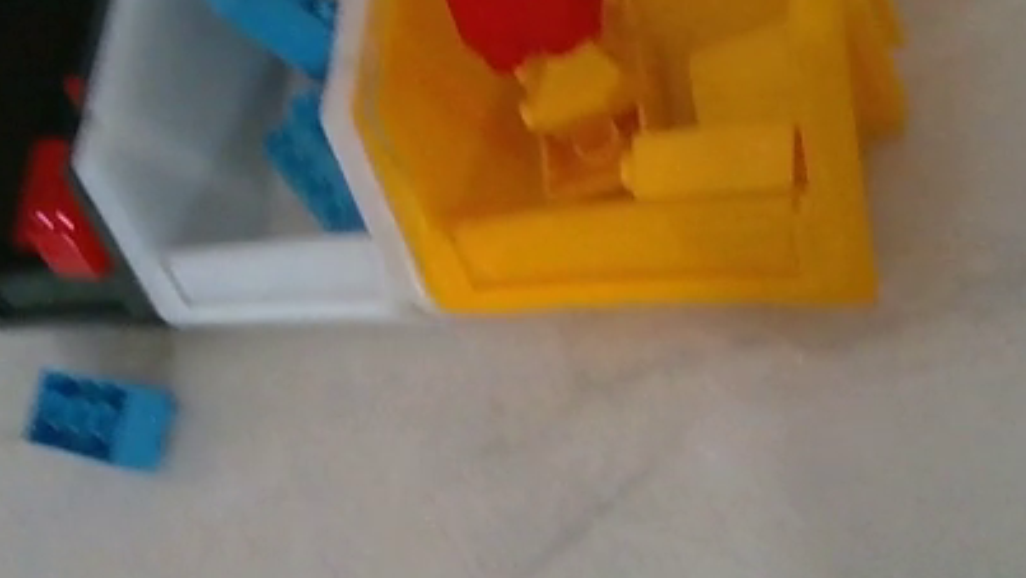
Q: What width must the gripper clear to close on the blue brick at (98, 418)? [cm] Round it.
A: About 3 centimeters
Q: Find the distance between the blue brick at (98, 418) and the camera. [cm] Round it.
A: About 38 centimeters
